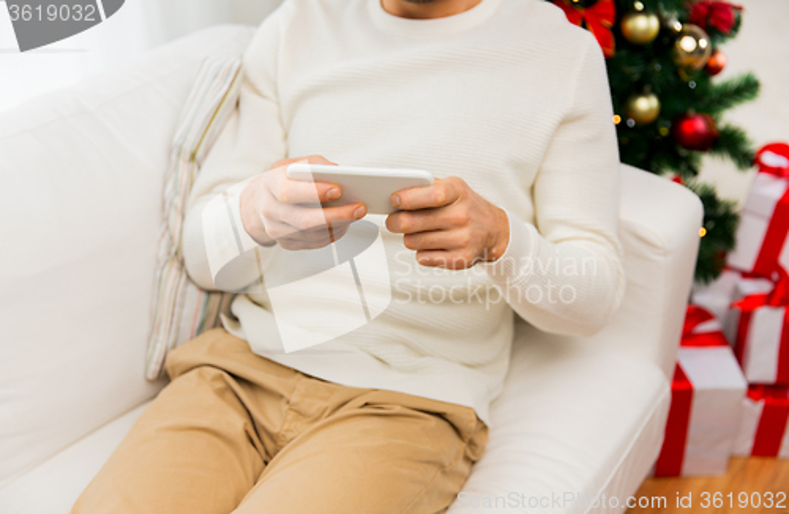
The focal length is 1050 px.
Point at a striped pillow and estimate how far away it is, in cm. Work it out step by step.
Pixel: (183, 167)
Opposite edges: (155, 379), (212, 57)
Span in pixels = √((212 − 155)² + (379 − 57)²) = 327 px
True span ≈ 40.9 cm
Depth = focal length × true span ÷ span in pixels = 1050 × 40.9 ÷ 327 = 131.3 cm
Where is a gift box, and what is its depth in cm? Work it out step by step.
Pixel: (702, 401)
Opposite edges: (695, 475), (710, 314)
Span in pixels = √((710 − 695)² + (475 − 314)²) = 162 px
True span ≈ 24.1 cm
Depth = focal length × true span ÷ span in pixels = 1050 × 24.1 ÷ 162 = 156.2 cm
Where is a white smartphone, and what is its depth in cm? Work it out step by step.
Pixel: (363, 183)
Opposite edges: (287, 174), (431, 183)
Span in pixels = √((431 − 287)² + (183 − 174)²) = 144 px
True span ≈ 13.8 cm
Depth = focal length × true span ÷ span in pixels = 1050 × 13.8 ÷ 144 = 100.6 cm
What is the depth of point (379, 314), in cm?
123.6
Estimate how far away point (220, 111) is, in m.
1.321
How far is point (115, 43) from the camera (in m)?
1.570
